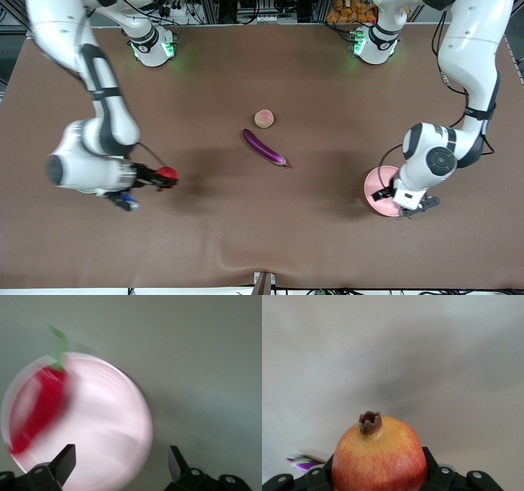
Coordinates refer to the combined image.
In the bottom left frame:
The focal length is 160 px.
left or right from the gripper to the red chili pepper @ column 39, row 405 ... Left.
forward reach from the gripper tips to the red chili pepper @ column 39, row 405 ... 46 millimetres.
